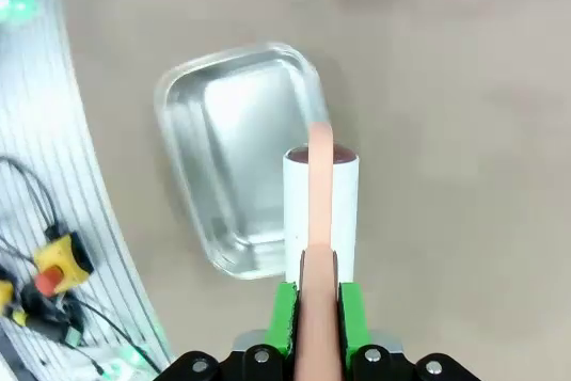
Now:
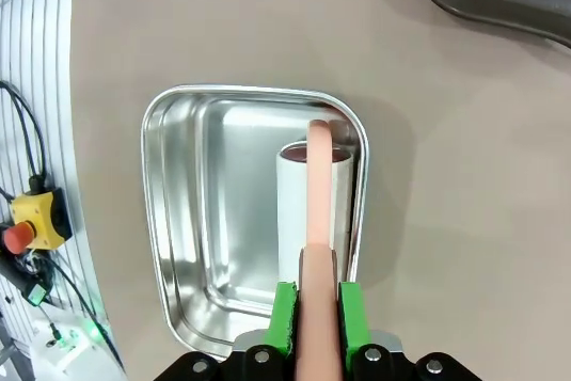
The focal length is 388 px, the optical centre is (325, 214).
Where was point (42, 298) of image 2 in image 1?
[77, 341]
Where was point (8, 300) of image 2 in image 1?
[43, 363]
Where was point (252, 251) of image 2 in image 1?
[257, 191]
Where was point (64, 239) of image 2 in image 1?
[88, 274]
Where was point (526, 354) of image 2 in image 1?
[490, 210]
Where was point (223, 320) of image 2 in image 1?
[250, 252]
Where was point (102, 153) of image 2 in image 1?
[123, 157]
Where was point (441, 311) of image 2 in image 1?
[409, 191]
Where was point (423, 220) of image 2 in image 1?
[370, 125]
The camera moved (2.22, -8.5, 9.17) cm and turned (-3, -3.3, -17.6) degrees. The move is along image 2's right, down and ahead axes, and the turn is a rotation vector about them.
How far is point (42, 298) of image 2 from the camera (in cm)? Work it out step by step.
Match in image 1: (77, 341)
Lens distortion: too large to triangulate
Depth ≈ 52.4 cm
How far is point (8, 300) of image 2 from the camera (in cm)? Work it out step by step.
Match in image 1: (43, 363)
Lens distortion: too large to triangulate
Depth ≈ 61.7 cm
